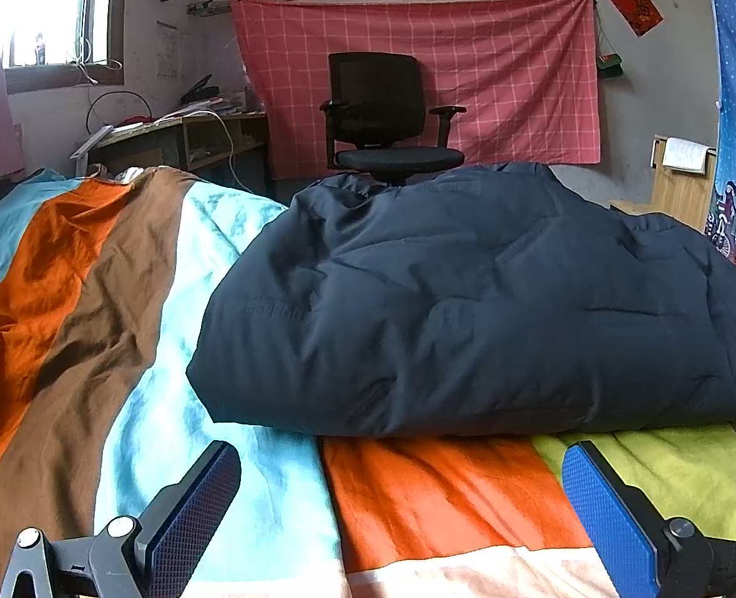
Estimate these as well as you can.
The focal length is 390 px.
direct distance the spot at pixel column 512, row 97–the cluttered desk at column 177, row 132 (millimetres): 1660
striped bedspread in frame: true
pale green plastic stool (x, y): not found
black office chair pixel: column 389, row 120
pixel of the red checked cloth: column 427, row 70
